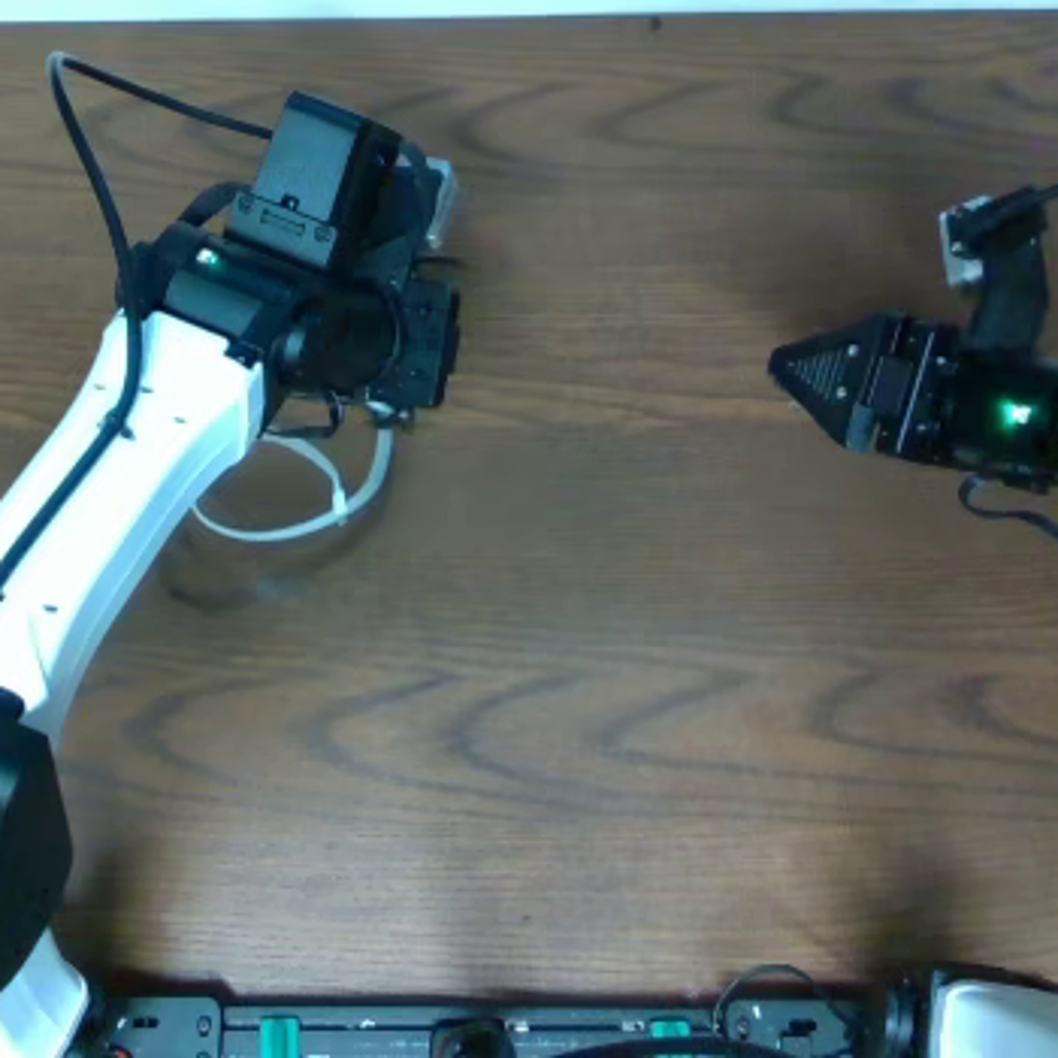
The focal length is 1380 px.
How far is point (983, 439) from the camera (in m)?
0.64
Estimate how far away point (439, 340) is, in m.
0.70
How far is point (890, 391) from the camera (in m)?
0.66
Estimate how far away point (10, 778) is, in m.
0.42
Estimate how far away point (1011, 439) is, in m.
0.63
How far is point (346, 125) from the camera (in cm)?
59.2
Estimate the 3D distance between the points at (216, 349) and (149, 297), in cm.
3.7
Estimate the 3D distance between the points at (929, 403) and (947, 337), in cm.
3.2
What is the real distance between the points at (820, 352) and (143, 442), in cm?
37.4
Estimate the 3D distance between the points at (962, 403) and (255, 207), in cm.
34.0
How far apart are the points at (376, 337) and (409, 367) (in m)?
0.04
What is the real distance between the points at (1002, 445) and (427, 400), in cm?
27.1
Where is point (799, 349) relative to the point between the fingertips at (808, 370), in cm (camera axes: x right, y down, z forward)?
-1.5, -0.8, -3.3
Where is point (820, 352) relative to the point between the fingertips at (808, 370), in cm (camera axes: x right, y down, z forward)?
-0.9, -0.4, -4.7
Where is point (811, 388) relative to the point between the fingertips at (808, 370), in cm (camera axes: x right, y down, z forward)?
-1.3, 1.4, -4.4
